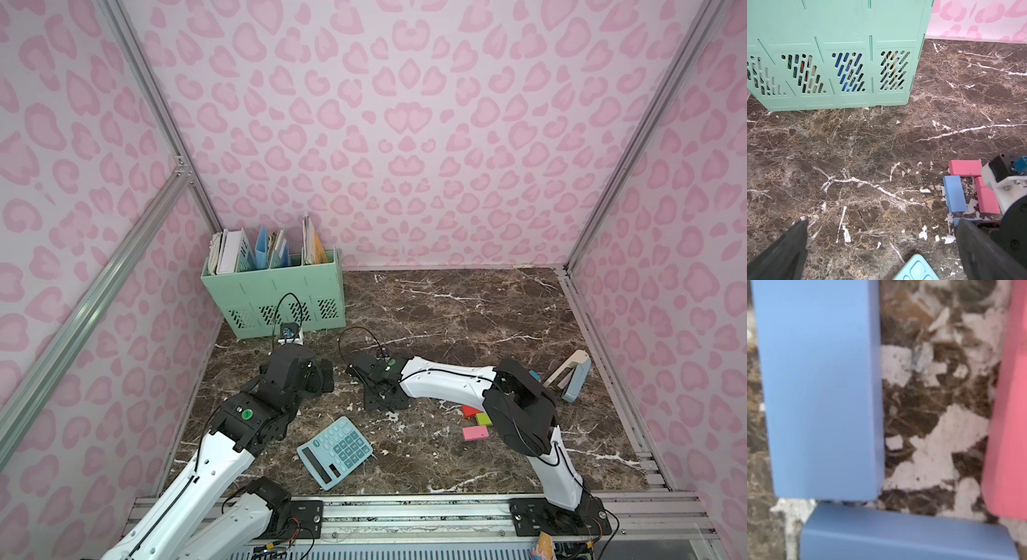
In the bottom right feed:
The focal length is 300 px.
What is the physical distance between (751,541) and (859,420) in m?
0.064

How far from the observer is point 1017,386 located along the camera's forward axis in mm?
70

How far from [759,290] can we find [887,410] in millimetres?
44

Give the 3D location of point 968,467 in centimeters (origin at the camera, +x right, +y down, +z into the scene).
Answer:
(2.5, 1.3, 9.2)

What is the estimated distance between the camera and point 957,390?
0.286 ft

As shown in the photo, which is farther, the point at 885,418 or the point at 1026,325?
the point at 885,418

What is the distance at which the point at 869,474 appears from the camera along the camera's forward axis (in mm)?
80

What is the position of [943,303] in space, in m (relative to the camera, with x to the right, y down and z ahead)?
(0.016, -0.030, 0.082)

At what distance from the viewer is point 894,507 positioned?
99 millimetres

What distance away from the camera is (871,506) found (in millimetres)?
100

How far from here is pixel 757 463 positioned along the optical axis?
0.334ft

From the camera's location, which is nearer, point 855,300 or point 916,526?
point 855,300

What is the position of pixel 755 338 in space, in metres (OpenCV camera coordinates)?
(-0.039, -0.023, 0.092)

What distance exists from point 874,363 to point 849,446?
0.068 ft

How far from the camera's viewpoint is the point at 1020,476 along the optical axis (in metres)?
0.075

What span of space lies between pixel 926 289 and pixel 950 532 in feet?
0.212

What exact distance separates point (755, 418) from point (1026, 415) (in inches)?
3.12

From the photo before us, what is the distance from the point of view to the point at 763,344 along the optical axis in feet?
0.248

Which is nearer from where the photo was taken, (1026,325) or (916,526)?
(1026,325)

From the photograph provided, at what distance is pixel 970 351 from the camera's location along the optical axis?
0.275ft

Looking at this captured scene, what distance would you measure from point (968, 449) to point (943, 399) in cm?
1.6
